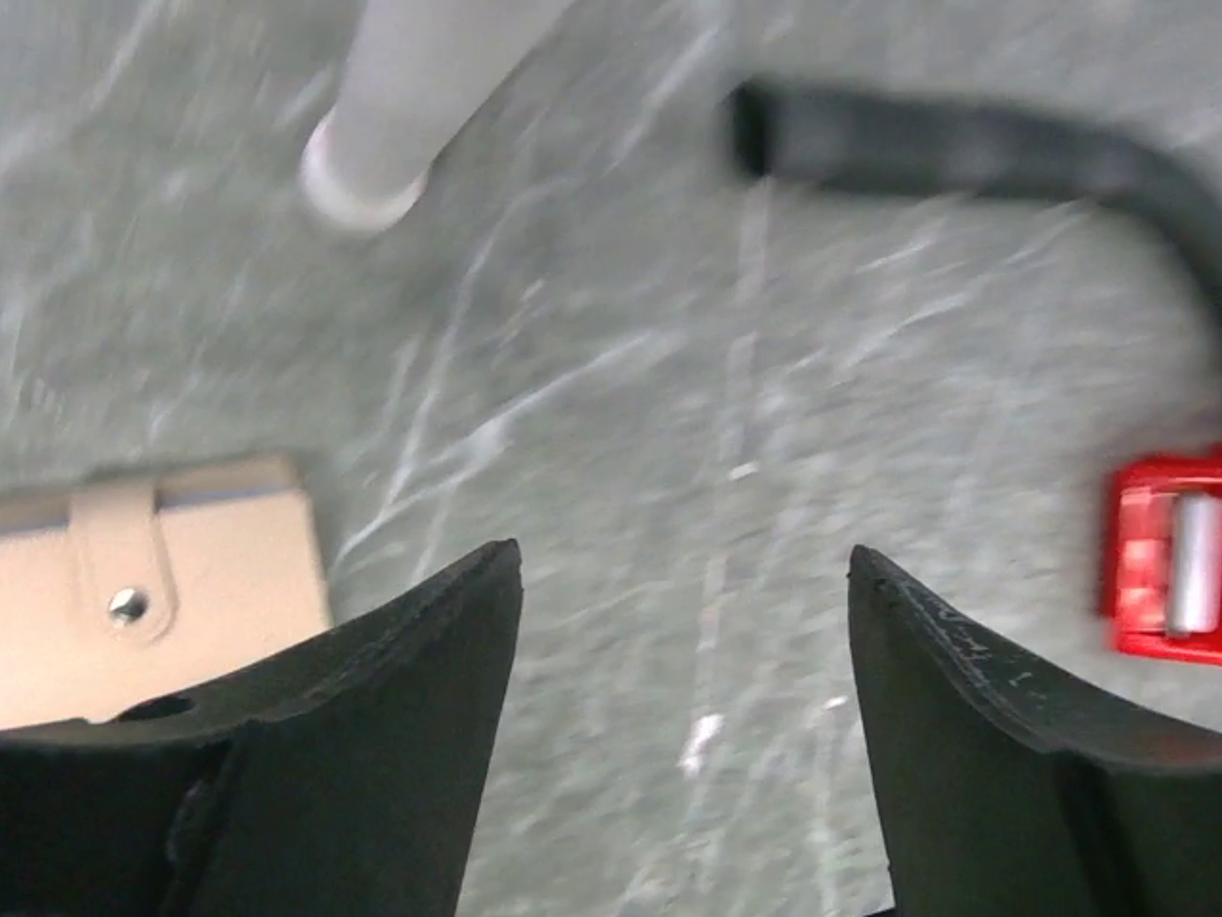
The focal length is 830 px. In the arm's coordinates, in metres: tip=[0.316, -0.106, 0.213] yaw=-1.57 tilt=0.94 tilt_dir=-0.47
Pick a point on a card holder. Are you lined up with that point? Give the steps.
Card holder: at (119, 587)
Spot straight below the gripper: (429, 467)
Error right in the picture ≈ -0.100 m
Error up in the picture ≈ -0.032 m
Picture right, in the arm's axes = (cos(yaw), sin(yaw)) = (cos(-1.57), sin(-1.57)) = (0.001, -1.000)
Picture up, in the arm's axes = (-sin(yaw), cos(yaw)) = (1.000, 0.001)
Move = error right · picture right + error up · picture up = -0.100 · (0.001, -1.000) + (-0.032) · (1.000, 0.001) = (-0.032, 0.100) m
Target = tip + move = (0.316, -0.106) + (-0.032, 0.100) = (0.284, -0.006) m
Length of the move = √((-0.032)² + 0.100²) = 0.105 m
Lined up (within 0.02 m)? 0.105 ≥ 0.02, so no
